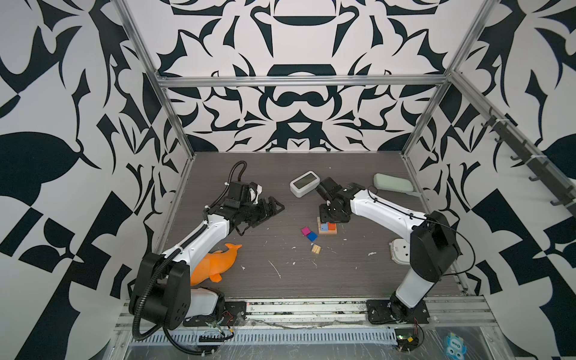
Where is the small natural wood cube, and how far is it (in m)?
(316, 249), 0.883 m
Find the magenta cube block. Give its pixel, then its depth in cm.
(306, 231), 93.9 cm
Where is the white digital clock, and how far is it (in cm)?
(306, 183), 104.7 cm
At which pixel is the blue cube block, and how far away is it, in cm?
(312, 236), 93.1 cm
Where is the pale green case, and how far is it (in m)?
(387, 181), 1.083 m
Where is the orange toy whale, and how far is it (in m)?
(210, 266), 0.796 m
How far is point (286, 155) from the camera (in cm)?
127.8
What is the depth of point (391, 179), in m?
1.093
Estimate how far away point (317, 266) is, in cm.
85.5
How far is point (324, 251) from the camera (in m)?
0.891
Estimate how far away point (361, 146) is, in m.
1.258
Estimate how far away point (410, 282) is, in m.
0.586
